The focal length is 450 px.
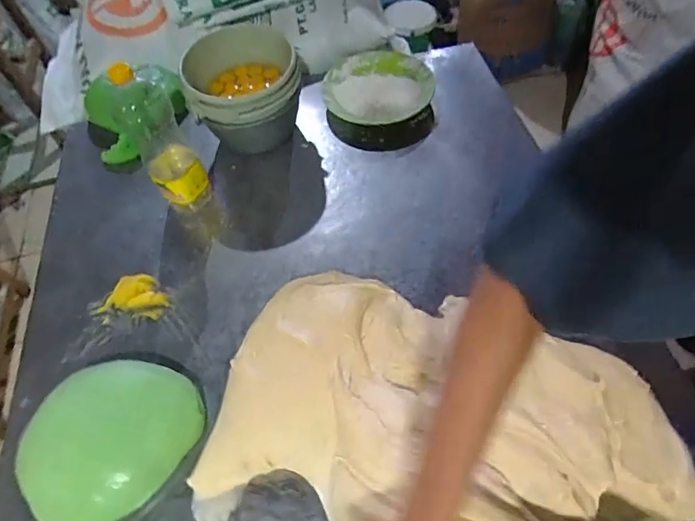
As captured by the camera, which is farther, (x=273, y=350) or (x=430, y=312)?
(x=430, y=312)

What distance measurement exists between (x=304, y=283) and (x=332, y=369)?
0.484ft

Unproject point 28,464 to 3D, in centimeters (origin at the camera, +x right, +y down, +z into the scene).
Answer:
(-37.0, 23.6, 52.6)

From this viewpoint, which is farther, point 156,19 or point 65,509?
point 156,19

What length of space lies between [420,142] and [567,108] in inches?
61.45

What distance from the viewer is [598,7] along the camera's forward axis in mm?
1691

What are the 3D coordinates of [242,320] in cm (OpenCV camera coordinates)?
(-15.4, 8.8, 66.7)

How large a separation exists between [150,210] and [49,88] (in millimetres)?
481

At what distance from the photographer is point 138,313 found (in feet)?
2.265

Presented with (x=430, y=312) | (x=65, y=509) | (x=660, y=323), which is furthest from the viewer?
(x=430, y=312)

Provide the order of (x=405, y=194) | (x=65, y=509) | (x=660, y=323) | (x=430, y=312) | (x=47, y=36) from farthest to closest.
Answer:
(x=47, y=36)
(x=405, y=194)
(x=430, y=312)
(x=65, y=509)
(x=660, y=323)

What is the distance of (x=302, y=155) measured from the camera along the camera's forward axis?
853 millimetres

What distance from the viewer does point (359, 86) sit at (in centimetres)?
85.9

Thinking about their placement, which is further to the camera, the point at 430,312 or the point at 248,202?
the point at 248,202

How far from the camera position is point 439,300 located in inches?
26.28

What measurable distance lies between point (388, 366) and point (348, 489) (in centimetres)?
14.8

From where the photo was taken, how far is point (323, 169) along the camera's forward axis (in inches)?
33.05

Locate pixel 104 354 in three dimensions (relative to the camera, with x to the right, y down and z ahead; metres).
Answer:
(-0.351, 0.136, 0.655)

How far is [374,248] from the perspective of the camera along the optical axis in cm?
70.8

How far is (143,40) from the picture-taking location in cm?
100.1

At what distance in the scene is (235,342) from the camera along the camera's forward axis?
651 mm

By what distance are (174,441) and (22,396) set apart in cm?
24.7

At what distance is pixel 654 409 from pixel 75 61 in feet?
4.005
